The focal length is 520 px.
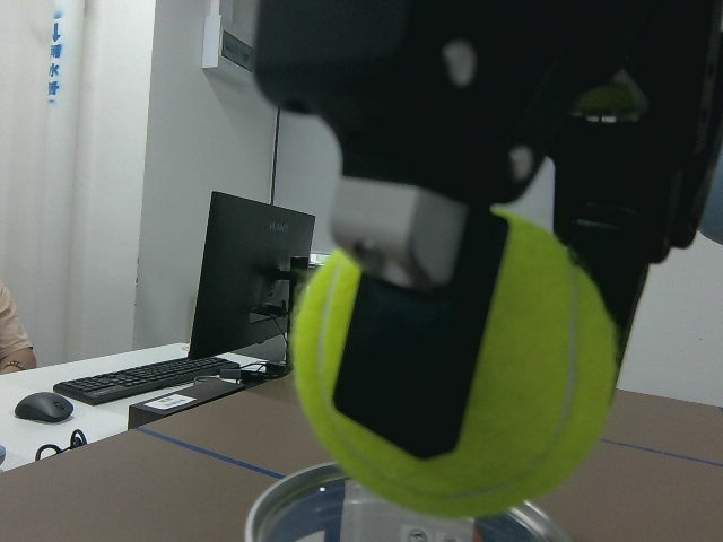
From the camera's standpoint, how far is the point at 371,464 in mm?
124

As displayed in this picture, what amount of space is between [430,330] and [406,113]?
0.141 ft

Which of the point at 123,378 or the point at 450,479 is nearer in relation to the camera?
the point at 450,479

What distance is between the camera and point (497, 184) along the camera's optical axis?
0.285 feet

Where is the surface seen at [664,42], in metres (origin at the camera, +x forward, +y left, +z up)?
(0.133, -0.077, 0.059)

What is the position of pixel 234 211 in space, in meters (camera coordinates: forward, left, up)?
(1.016, 0.246, 0.119)

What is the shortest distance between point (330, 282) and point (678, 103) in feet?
0.349

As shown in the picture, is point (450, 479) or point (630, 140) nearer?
point (450, 479)

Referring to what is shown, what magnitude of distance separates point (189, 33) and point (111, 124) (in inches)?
21.64

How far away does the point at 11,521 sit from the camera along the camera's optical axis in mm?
467

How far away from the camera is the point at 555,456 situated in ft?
0.378

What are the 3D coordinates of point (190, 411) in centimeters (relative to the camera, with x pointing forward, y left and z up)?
(79.1, 25.8, -20.9)

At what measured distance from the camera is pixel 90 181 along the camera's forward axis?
232.2cm

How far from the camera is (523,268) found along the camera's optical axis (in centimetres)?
11.3

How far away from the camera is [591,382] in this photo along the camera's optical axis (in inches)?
4.62

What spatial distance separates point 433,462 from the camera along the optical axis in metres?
0.115

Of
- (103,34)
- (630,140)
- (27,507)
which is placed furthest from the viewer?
(103,34)

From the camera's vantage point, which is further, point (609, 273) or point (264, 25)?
point (609, 273)

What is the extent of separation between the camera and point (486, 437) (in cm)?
11.6

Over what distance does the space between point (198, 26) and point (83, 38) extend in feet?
1.649

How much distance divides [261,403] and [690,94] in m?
0.804

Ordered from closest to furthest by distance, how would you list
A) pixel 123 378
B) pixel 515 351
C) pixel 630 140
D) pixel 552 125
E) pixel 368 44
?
pixel 368 44
pixel 552 125
pixel 515 351
pixel 630 140
pixel 123 378

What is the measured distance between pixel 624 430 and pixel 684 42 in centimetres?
88.4
